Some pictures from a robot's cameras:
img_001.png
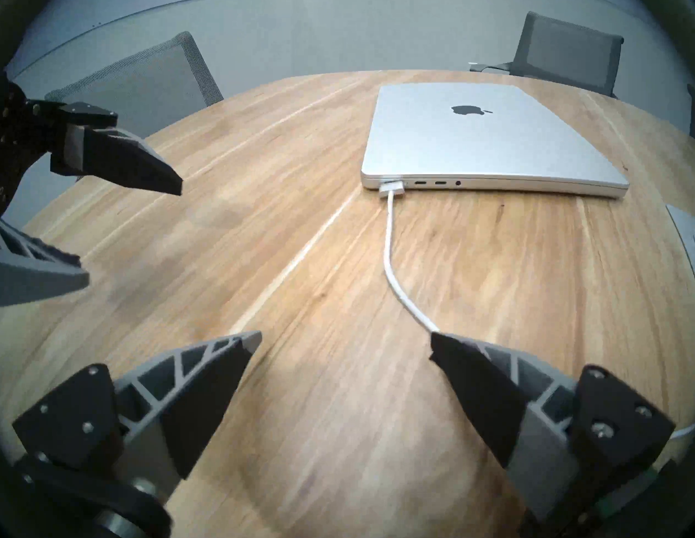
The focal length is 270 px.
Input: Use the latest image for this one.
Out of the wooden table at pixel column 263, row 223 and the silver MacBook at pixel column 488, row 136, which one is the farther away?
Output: silver MacBook
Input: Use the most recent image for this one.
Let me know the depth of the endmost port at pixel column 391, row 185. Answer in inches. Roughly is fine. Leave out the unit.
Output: 8
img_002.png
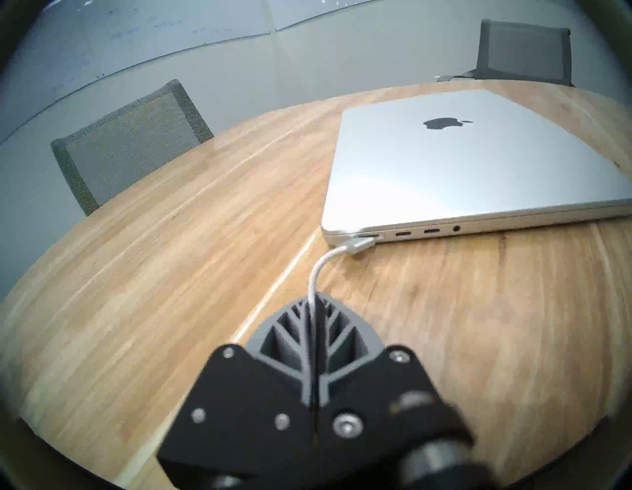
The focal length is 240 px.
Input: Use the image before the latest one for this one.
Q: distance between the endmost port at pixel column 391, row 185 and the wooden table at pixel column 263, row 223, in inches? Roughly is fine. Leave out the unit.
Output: 4
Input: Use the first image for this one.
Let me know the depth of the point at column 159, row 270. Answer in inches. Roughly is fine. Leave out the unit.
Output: 7
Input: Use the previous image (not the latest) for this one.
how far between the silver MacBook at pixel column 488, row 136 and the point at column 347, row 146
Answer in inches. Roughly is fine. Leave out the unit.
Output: 6
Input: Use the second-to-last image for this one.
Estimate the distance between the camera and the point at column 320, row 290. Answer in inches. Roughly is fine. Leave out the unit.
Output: 6
